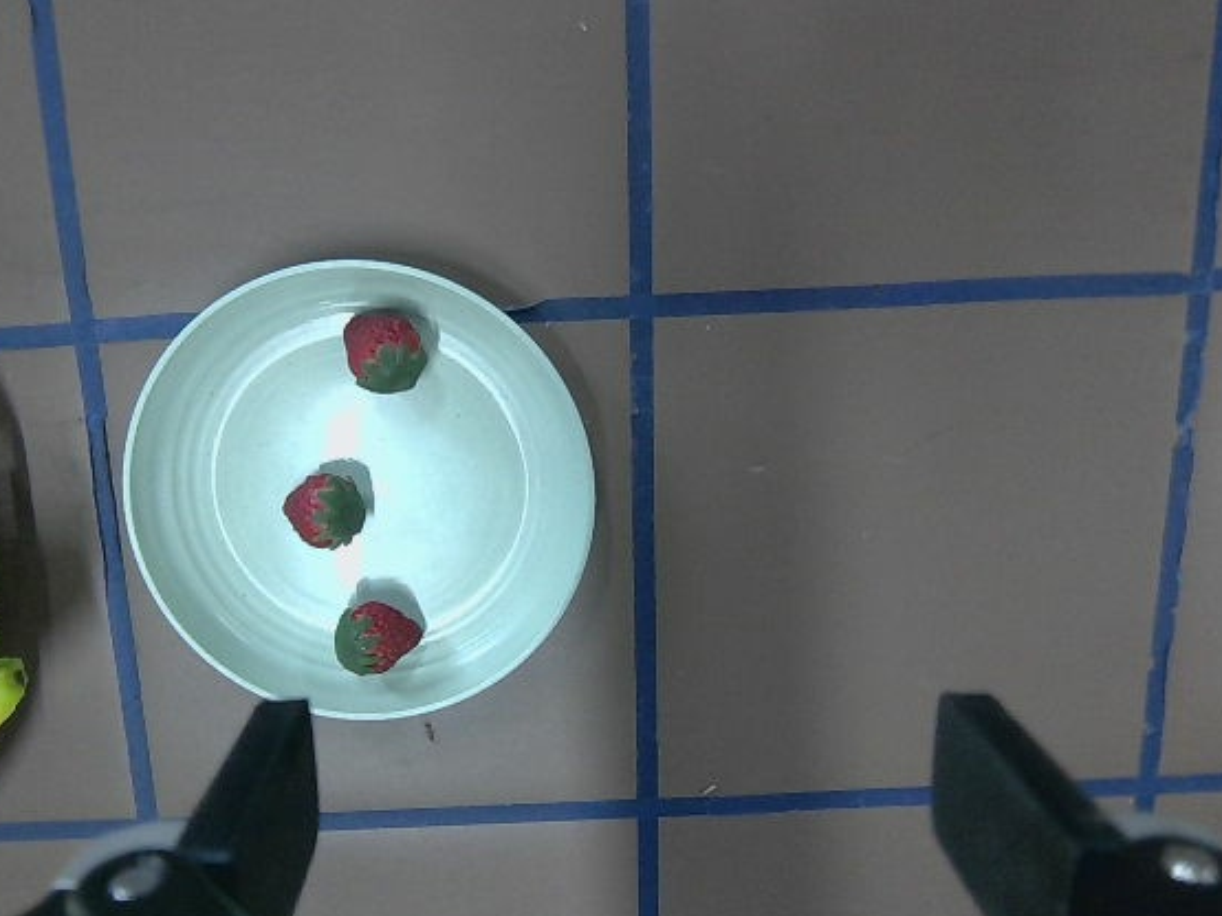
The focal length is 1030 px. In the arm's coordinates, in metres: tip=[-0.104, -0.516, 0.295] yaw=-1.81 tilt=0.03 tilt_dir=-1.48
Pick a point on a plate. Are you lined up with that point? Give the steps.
Plate: pixel (522, 463)
Spot straight below the gripper: (574, 434)
Error right in the picture: about -0.022 m
Error up in the picture: about -0.015 m
Picture right, in the arm's axes = (cos(yaw), sin(yaw)) = (cos(-1.81), sin(-1.81)) = (-0.237, -0.972)
Picture up, in the arm's axes = (-sin(yaw), cos(yaw)) = (0.972, -0.237)
Move = error right * picture right + error up * picture up = -0.022 * (-0.237, -0.972) + (-0.015) * (0.972, -0.237) = (-0.009, 0.025) m
Goal = tip + move = (-0.104, -0.516) + (-0.009, 0.025) = (-0.113, -0.491) m
Distance to move = sqrt((-0.009)^2 + 0.025^2) = 0.027 m
Lined up (within 0.02 m)? 0.027 >= 0.02, so no
